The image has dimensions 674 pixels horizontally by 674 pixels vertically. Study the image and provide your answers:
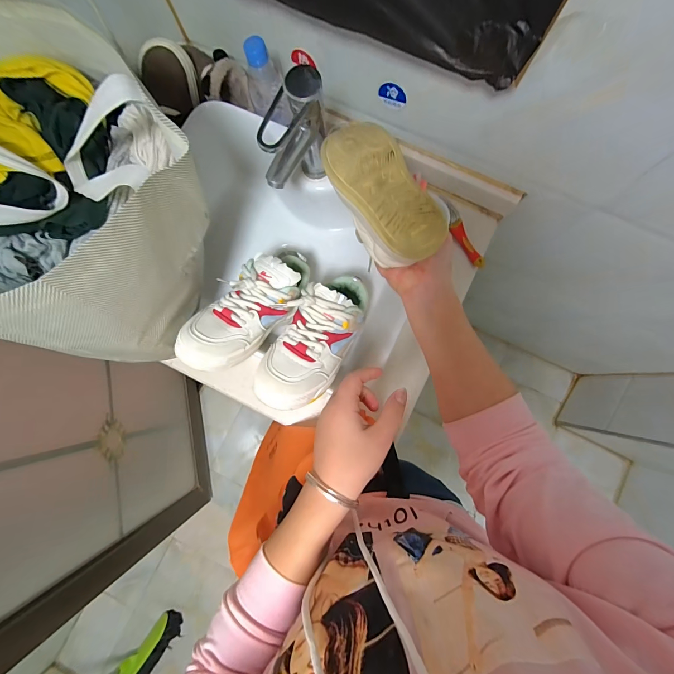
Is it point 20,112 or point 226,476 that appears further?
point 226,476

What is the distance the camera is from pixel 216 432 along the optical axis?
4.650 ft

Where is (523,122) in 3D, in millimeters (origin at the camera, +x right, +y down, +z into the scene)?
(284, -327, 495)

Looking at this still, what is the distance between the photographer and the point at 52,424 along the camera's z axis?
1.00m

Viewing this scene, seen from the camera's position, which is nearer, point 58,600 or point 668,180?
point 668,180

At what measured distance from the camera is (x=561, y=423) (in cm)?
123.8

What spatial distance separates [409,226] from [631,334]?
745 millimetres

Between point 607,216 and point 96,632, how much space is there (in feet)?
9.07

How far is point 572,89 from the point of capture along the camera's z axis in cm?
42.2

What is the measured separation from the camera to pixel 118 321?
1.170ft

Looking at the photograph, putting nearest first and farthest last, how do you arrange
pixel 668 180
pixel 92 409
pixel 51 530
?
pixel 668 180
pixel 51 530
pixel 92 409

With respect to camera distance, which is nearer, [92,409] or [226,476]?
[92,409]

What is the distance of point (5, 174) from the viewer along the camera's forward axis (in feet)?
1.22

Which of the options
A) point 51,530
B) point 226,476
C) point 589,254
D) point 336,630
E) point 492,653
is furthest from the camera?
point 226,476

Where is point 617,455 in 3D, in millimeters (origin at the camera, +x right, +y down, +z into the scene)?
(1017, 429, 1176)

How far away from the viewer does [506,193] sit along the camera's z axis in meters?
0.60

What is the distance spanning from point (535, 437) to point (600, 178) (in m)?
0.46

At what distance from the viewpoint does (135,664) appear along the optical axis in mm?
1299

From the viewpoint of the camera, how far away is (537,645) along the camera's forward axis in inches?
7.22

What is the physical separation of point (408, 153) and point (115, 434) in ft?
3.36

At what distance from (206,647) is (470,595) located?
23.7 centimetres

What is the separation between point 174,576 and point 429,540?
1642mm

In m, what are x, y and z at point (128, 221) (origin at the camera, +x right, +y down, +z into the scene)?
(-0.191, -0.106, 0.297)
